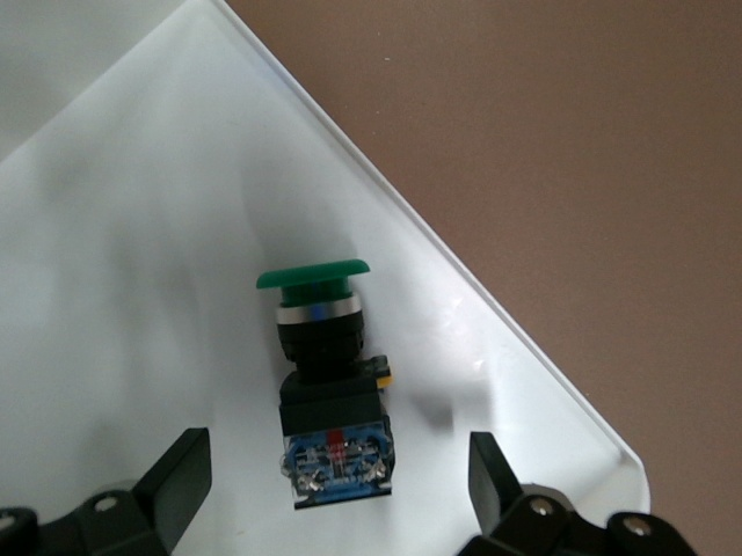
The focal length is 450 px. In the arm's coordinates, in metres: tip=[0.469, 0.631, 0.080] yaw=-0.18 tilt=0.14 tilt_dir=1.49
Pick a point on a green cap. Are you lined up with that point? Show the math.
Green cap: pixel (310, 284)
Spot straight below the gripper: (344, 442)
Error right in the picture ≈ -0.010 m
Error up in the picture ≈ 0.058 m
Picture right, in the arm's axes = (cos(yaw), sin(yaw)) = (cos(-0.18), sin(-0.18)) = (0.984, -0.179)
Picture up, in the arm's axes = (-sin(yaw), cos(yaw)) = (0.179, 0.984)
Move = error right × picture right + error up × picture up = -0.010 × (0.984, -0.179) + 0.058 × (0.179, 0.984) = (0.001, 0.059) m
Target = tip + move = (0.469, 0.631) + (0.001, 0.059) = (0.470, 0.690) m
Distance to move = √(0.001² + 0.059²) = 0.059 m
Lined up (within 0.02 m)? 0.059 ≥ 0.02, so no
